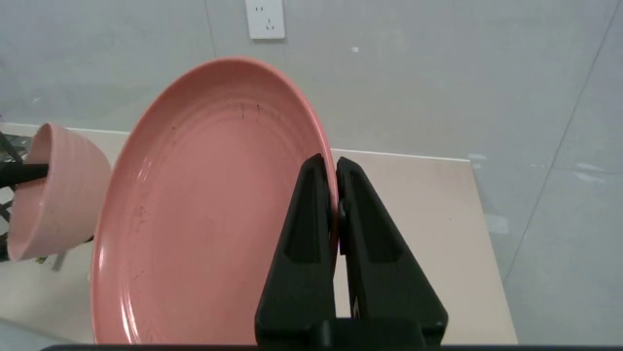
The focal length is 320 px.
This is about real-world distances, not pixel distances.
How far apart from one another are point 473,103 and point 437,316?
70.9cm

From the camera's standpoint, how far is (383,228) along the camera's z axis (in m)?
0.09

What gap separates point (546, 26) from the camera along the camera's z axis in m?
0.56

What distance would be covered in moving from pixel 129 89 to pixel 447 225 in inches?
34.15

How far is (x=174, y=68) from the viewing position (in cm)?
80.3

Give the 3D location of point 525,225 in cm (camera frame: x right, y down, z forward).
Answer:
(54.6, 11.7, 80.2)

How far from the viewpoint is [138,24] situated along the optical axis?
761 millimetres

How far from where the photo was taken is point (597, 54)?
0.56m

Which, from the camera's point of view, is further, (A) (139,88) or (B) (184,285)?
(A) (139,88)

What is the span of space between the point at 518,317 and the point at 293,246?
46.52 inches

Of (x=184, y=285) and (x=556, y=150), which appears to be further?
(x=556, y=150)

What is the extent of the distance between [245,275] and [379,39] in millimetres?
612

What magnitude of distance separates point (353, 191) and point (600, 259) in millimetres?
1018

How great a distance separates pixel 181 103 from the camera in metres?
0.17

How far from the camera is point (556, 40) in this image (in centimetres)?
56.7

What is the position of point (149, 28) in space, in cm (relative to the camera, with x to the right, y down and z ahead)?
(-37.9, -35.9, 76.0)

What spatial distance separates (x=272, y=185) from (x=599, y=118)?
767 mm

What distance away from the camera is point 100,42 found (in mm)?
819

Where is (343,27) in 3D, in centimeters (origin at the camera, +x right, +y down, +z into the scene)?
(7.0, -30.6, 64.5)

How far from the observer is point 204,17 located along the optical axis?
0.71m

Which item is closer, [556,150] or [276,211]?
[276,211]
